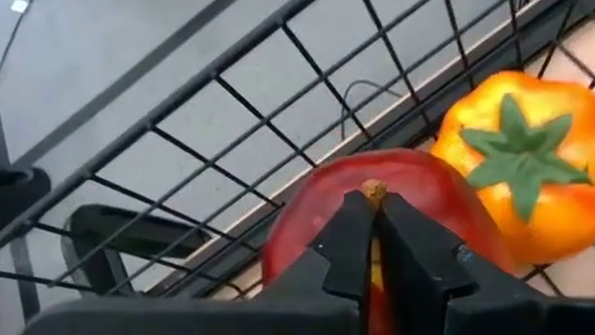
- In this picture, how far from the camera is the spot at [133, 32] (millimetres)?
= 1618
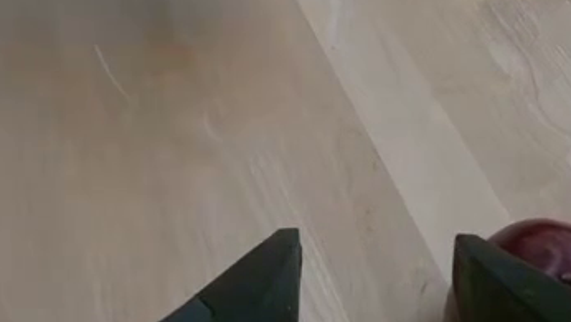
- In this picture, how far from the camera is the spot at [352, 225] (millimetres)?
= 248
